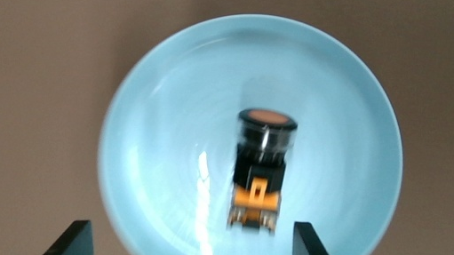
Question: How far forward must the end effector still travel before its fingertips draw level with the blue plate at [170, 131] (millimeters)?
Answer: 66 mm more.

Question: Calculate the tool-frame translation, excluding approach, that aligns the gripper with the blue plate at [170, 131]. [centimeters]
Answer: Move 1.9 cm to the left and 4.3 cm up.

